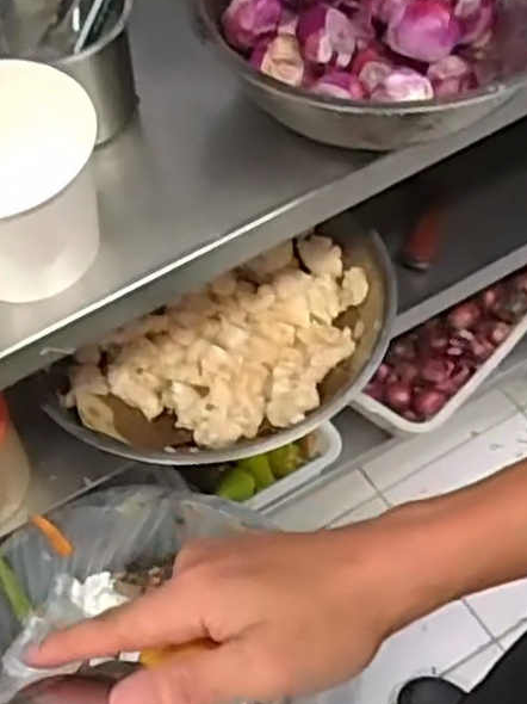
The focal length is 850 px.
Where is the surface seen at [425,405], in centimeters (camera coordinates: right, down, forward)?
(23.0, 8.1, 125.2)

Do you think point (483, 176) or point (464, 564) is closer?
point (464, 564)

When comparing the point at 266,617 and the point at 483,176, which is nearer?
the point at 266,617

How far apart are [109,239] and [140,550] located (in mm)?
405

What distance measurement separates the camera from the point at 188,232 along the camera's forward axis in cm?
63.5

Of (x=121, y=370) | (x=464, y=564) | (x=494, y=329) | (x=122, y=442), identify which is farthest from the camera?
(x=494, y=329)

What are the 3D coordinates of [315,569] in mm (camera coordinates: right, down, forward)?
(21, 87, 331)

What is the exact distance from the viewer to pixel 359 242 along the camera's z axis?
92.9 centimetres

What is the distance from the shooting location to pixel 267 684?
0.991 feet

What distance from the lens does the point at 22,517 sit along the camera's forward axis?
861 mm

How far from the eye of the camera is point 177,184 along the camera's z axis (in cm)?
77.0

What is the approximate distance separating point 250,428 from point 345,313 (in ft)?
0.537

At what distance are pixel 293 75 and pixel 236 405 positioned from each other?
335 mm

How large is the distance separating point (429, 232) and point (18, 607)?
63.4cm

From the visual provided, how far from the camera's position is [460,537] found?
34.0 cm

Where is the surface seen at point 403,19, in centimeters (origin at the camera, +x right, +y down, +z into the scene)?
(9.5, -22.6, 64.1)

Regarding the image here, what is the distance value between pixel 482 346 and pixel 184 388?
0.569 m

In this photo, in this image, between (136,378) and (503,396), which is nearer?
(136,378)

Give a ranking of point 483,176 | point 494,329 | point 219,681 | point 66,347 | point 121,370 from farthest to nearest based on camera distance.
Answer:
point 494,329
point 483,176
point 121,370
point 66,347
point 219,681

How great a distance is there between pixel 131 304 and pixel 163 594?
336mm

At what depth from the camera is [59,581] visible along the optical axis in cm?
86.5

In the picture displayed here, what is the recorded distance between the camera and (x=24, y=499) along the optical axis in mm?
864

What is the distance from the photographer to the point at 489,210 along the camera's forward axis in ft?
3.512
